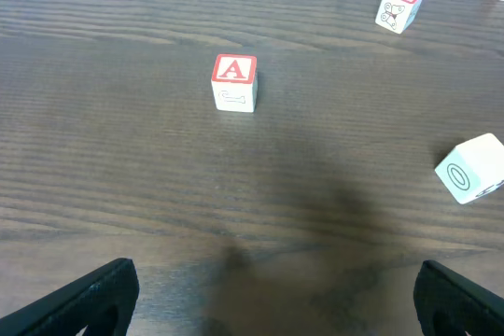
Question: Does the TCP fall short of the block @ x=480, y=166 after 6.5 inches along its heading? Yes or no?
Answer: No

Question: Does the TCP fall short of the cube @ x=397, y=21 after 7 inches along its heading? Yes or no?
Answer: Yes

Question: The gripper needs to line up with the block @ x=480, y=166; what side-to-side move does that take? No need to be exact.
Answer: Right by 5 inches

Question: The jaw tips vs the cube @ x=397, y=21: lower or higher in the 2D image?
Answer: Lower

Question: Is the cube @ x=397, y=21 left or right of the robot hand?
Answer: Right

